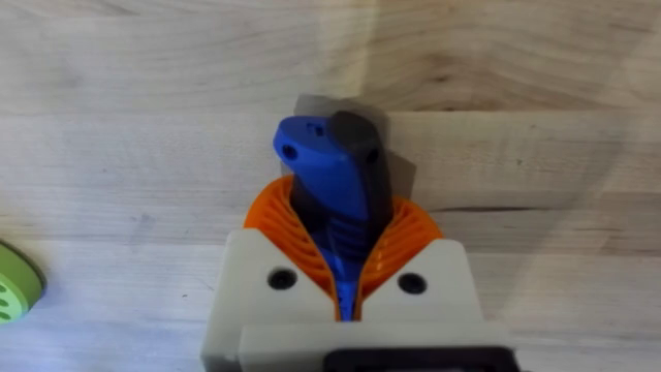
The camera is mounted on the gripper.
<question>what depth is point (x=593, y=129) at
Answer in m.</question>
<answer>Approximately 0.171 m.</answer>
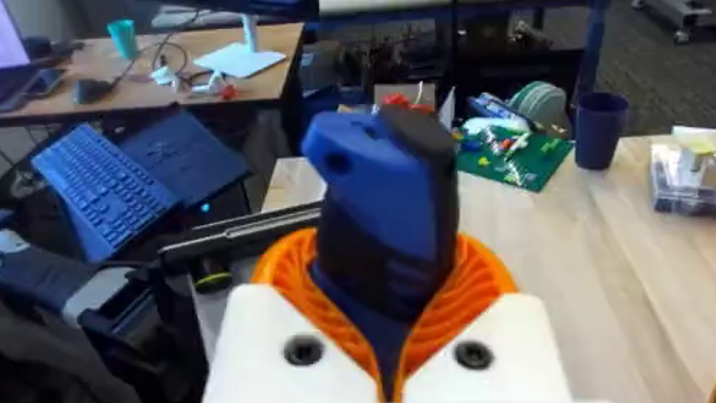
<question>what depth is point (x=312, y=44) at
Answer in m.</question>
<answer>Approximately 2.851 m.</answer>
